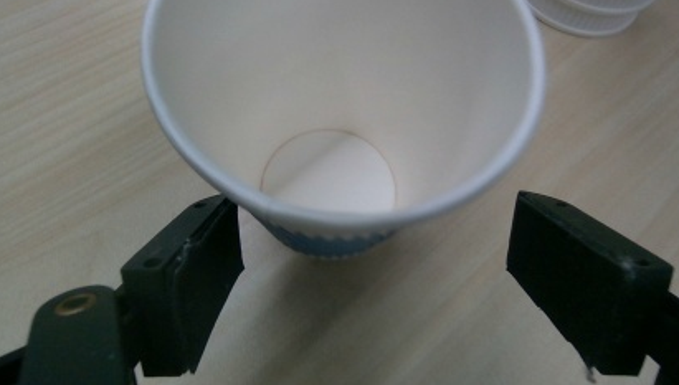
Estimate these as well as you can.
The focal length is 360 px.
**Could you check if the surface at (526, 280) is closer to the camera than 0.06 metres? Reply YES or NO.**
NO.

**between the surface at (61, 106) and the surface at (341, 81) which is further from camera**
The surface at (61, 106).

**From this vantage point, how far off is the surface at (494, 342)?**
0.138 metres.

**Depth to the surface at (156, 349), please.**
0.067 metres.

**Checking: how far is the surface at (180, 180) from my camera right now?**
0.151 metres.

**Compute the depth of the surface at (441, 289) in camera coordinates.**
0.143 metres.

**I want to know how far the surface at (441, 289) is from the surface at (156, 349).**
0.108 metres.

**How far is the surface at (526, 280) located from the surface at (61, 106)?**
0.192 metres.

